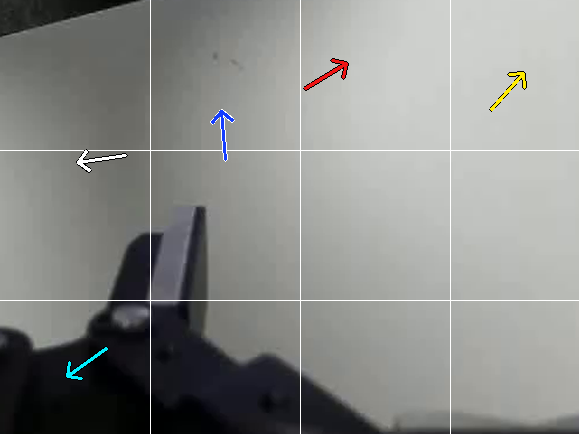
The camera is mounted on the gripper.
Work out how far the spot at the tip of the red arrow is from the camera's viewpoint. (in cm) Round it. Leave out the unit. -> 41
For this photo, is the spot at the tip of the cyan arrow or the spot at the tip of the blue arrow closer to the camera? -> spot at the tip of the cyan arrow
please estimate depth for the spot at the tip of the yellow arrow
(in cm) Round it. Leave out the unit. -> 39
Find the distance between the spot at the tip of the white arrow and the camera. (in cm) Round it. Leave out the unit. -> 46
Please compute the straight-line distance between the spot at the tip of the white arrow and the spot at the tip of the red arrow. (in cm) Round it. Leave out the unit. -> 17
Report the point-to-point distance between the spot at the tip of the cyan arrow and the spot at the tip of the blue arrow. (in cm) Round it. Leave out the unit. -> 33
